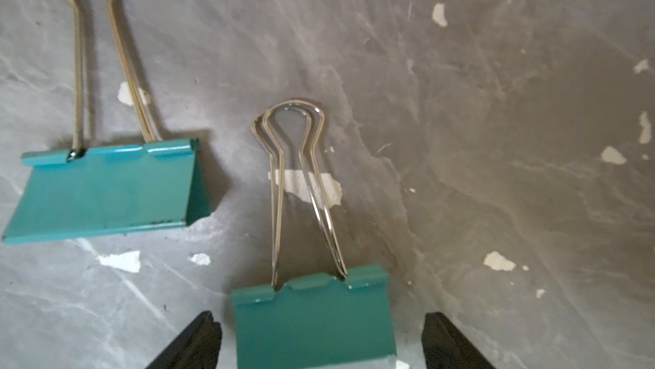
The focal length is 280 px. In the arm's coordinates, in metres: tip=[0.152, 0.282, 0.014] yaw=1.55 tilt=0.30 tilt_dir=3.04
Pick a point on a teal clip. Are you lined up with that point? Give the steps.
Teal clip: at (320, 322)
Going straight down, the gripper lands at: (318, 326)
Offset right in the image: about 0.000 m
Offset up in the image: about 0.006 m
Image right, in the arm's axes = (cos(yaw), sin(yaw)) = (cos(1.55), sin(1.55)) = (0.021, 1.000)
Image up, in the arm's axes = (-sin(yaw), cos(yaw)) = (-1.000, 0.021)
Move = offset right * image right + offset up * image up = 0.000 * (0.021, 1.000) + 0.006 * (-1.000, 0.021) = (-0.006, 0.000) m
Target = tip + move = (0.152, 0.282) + (-0.006, 0.000) = (0.146, 0.282) m
Distance to move = sqrt((-0.006)^2 + 0.000^2) = 0.006 m
Lined up (within 0.02 m)? 0.006 < 0.02, so yes
